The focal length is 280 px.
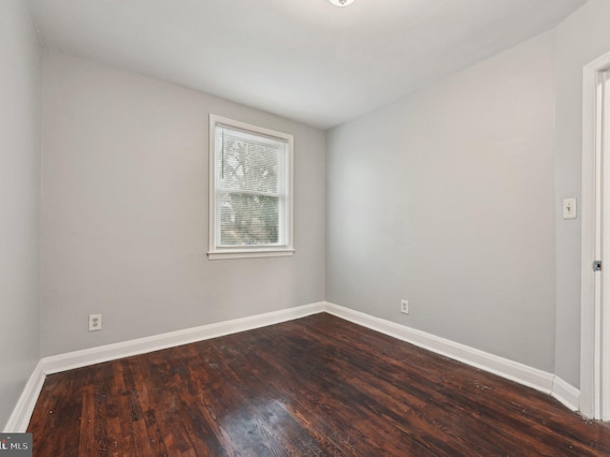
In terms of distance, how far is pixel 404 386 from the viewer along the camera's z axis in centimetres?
204

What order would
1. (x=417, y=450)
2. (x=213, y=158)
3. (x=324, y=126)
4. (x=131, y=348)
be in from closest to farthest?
1. (x=417, y=450)
2. (x=131, y=348)
3. (x=213, y=158)
4. (x=324, y=126)

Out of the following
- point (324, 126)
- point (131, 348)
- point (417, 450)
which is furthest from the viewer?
point (324, 126)

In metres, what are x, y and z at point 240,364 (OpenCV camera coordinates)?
(-0.55, 1.14, 2.37)

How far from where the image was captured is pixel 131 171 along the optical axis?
8.26 ft

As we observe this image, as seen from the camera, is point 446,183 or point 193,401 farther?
point 446,183

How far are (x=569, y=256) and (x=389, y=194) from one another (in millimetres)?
1596

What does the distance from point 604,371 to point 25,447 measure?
304cm

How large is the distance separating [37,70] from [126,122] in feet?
2.05

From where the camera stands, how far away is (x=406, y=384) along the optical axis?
2.07 meters

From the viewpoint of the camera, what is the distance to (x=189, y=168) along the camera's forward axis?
2827 millimetres

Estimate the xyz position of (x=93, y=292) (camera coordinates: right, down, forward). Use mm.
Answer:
(-1765, 534, 2343)

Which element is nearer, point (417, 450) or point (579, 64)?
point (417, 450)

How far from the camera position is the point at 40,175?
212cm

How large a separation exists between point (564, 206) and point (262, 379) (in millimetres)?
2412

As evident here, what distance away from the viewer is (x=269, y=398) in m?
1.88

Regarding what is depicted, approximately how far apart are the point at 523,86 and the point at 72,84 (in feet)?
11.5

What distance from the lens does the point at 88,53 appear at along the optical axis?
88.5 inches

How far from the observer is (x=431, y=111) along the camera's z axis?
273 centimetres

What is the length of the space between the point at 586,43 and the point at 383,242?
210cm

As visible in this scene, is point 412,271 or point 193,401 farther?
point 412,271

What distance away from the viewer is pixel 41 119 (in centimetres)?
214

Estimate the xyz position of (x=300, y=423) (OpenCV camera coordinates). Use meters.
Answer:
(-0.03, 1.13, 1.64)
